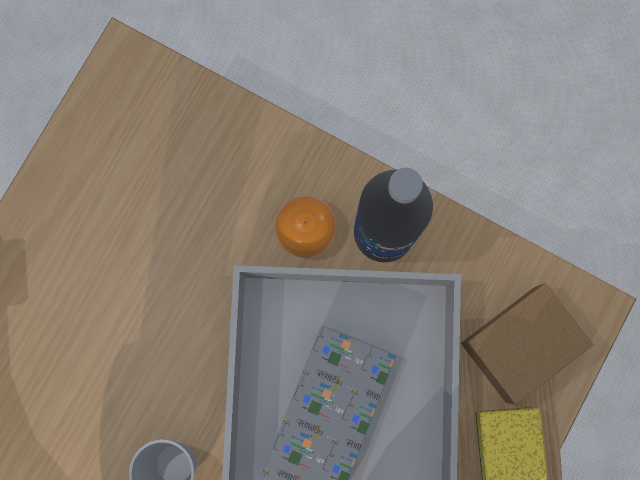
Find out if the box near [329, 410] is farther than 500 millimeters from the camera
(yes/no)
Yes.
What's the camera depth reading for the spot at [101, 107]? (Unit: millimeters) Roughly is fine.
1149 millimeters.
For this image, is the bottle near [392, 214] less than 2000 millimeters away from the camera? (yes/no)
Yes.
Is the spot at [375, 150] nearer the camera than the spot at [369, 252], or is it the reverse?
The spot at [369, 252].
